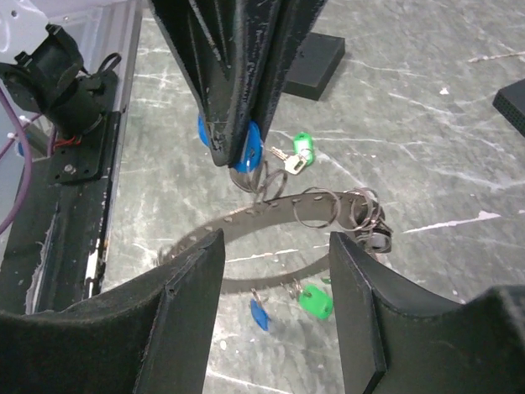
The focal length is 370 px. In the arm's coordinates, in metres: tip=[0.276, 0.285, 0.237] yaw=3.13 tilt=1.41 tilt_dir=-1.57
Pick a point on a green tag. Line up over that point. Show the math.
Green tag: at (315, 301)
Going straight down, the gripper lands at: (314, 337)
Offset right in the picture ≈ 0.002 m
Offset up in the picture ≈ 0.033 m
Picture right, in the arm's axes = (cos(yaw), sin(yaw)) = (cos(3.13), sin(3.13)) = (-1.000, 0.012)
Picture up, in the arm's axes = (-sin(yaw), cos(yaw)) = (-0.012, -1.000)
Move = offset right × picture right + offset up × picture up = 0.002 × (-1.000, 0.012) + 0.033 × (-0.012, -1.000) = (-0.002, -0.033) m
Target = tip + move = (0.276, 0.285) + (-0.002, -0.033) = (0.274, 0.252) m
Length of the move = √((-0.002)² + (-0.033)²) = 0.033 m
Lined up before the move (within 0.02 m)? 0.033 ≥ 0.02, so no
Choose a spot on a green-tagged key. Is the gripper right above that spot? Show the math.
Green-tagged key: at (303, 144)
Going straight down, the gripper lands at: (314, 337)
Offset right in the picture ≈ -0.006 m
Offset up in the picture ≈ 0.224 m
Picture right, in the arm's axes = (cos(yaw), sin(yaw)) = (cos(3.13), sin(3.13)) = (-1.000, 0.012)
Picture up, in the arm's axes = (-sin(yaw), cos(yaw)) = (-0.012, -1.000)
Move = offset right × picture right + offset up × picture up = -0.006 × (-1.000, 0.012) + 0.224 × (-0.012, -1.000) = (0.003, -0.224) m
Target = tip + move = (0.276, 0.285) + (0.003, -0.224) = (0.279, 0.061) m
Length of the move = √(0.003² + (-0.224)²) = 0.224 m
Lined up (within 0.02 m)? 0.224 ≥ 0.02, so no
